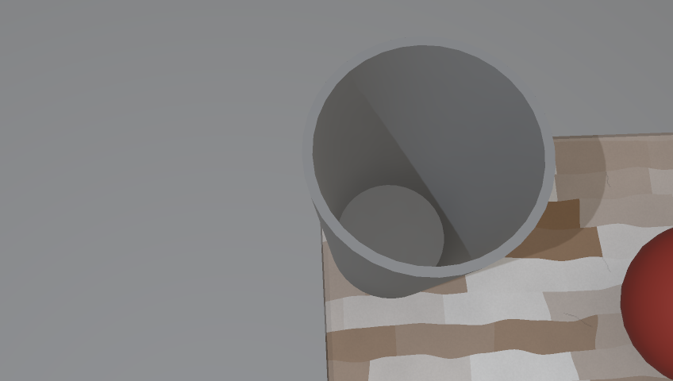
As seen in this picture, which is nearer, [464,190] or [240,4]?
[464,190]

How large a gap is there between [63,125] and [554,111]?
2.688 feet

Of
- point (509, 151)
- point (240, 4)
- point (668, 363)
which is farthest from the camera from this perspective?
point (240, 4)

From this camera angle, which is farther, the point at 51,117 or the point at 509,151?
the point at 51,117

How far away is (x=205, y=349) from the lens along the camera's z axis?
3.971ft

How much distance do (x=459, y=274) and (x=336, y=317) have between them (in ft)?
0.386

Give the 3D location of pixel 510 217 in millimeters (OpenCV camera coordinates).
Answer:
(54, 8, 244)

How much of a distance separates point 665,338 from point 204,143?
108.0 cm

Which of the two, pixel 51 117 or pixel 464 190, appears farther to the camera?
pixel 51 117

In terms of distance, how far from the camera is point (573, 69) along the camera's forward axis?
136.3 cm

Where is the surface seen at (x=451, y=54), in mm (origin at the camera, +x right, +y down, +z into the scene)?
(35, -41, 238)

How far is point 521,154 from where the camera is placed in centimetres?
24.5

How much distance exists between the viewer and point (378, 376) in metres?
0.319

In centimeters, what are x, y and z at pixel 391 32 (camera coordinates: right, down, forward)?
(9.5, -27.4, 137.0)

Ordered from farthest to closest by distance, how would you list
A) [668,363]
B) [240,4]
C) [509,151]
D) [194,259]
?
1. [240,4]
2. [194,259]
3. [668,363]
4. [509,151]

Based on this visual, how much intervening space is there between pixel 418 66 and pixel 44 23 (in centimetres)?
124.7

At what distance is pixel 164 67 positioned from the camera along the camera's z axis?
4.386ft

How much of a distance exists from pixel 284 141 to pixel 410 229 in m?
0.987

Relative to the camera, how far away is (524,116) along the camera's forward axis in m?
0.237

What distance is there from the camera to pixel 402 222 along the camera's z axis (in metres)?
0.333

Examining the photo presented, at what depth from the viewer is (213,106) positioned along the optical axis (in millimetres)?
1320

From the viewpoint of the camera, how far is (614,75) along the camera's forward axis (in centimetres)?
136.2

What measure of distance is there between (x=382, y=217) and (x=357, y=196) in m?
0.014
